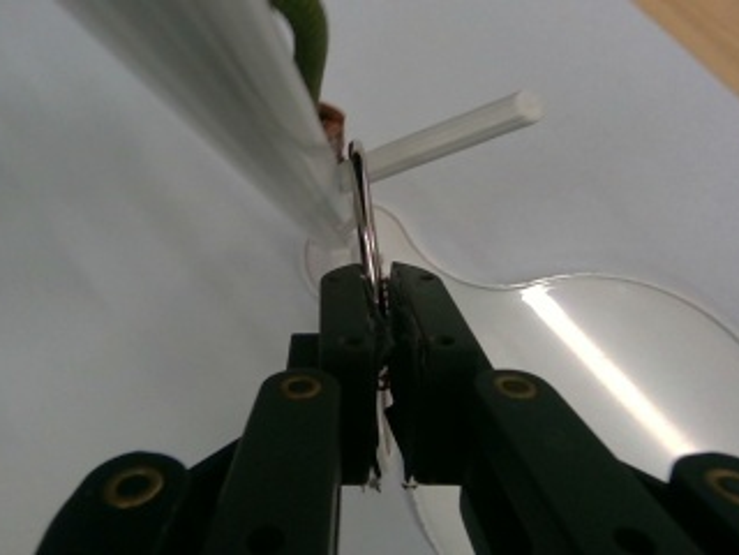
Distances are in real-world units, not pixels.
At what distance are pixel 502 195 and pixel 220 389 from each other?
0.183 meters

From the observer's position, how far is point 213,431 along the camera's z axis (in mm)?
268

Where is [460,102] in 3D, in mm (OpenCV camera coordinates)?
(48, -94, 273)

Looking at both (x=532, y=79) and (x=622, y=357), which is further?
(x=532, y=79)

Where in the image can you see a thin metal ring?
[363,213]

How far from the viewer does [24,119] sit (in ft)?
0.980

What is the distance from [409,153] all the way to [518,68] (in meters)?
0.192

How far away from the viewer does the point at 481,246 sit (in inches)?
10.39

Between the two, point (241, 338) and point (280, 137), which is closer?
point (280, 137)

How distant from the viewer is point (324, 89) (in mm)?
282

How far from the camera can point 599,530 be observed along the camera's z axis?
4.9 cm

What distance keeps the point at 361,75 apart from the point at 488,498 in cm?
25.5

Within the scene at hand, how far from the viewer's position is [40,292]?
0.939 feet

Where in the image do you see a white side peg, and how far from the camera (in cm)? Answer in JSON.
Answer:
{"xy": [446, 132], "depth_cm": 11.2}

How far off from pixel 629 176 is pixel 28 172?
13.49 inches

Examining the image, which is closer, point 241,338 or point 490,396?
point 490,396

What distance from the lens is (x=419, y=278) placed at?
10.9cm

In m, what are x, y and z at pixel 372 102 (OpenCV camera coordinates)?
(0.001, -0.096, 0.278)

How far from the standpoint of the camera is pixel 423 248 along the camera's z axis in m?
0.263
